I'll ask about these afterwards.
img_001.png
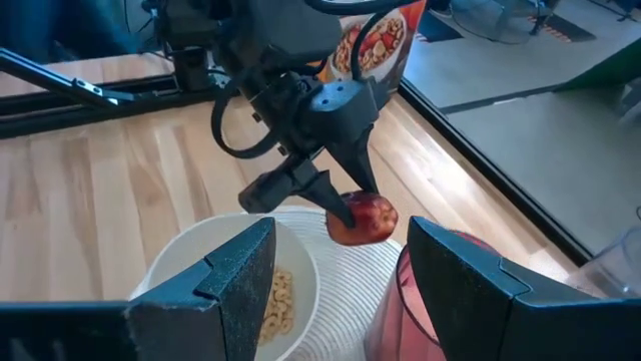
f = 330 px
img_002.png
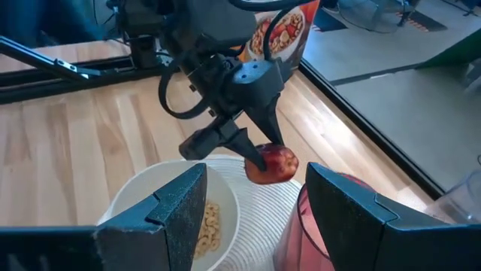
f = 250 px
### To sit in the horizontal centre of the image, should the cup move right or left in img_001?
left

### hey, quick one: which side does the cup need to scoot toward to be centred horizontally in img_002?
left

